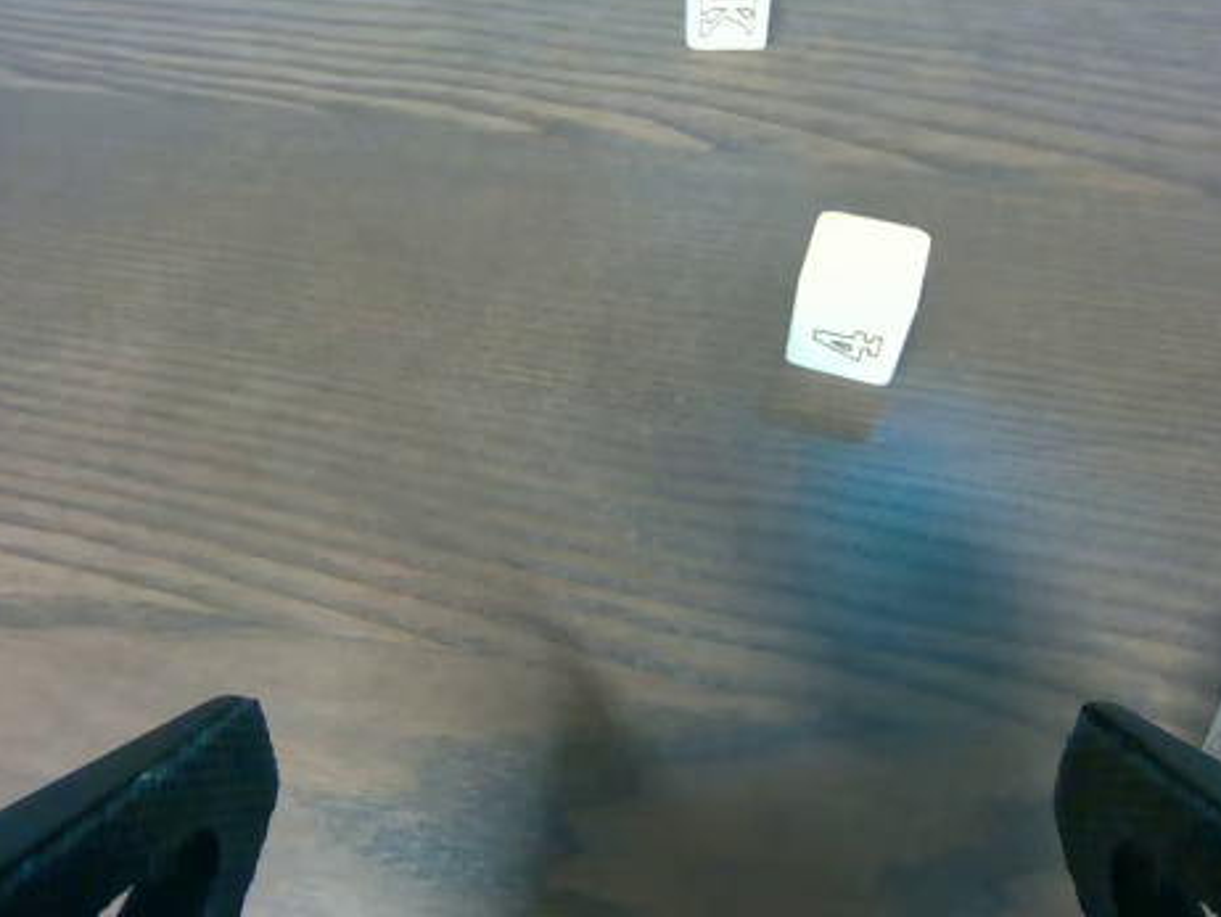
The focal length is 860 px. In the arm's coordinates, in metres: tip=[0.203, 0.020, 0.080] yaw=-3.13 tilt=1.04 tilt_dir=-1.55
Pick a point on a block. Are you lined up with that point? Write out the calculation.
Block: at (868, 257)
Where the gripper would land if it went straight down: (655, 860)
Gap right in the picture ≈ 0.052 m
Gap up in the picture ≈ 0.133 m
Picture right, in the arm's axes = (cos(yaw), sin(yaw)) = (cos(-3.13), sin(-3.13)) = (-1.000, -0.012)
Picture up, in the arm's axes = (-sin(yaw), cos(yaw)) = (0.012, -1.000)
Move = gap right · picture right + gap up · picture up = 0.052 · (-1.000, -0.012) + 0.133 · (0.012, -1.000) = (-0.050, -0.134) m
New position = tip + move = (0.203, 0.020) + (-0.050, -0.134) = (0.153, -0.114) m
Distance to move = √((-0.050)² + (-0.134)²) = 0.143 m
Lined up (within 0.02 m)? 0.143 ≥ 0.02, so no
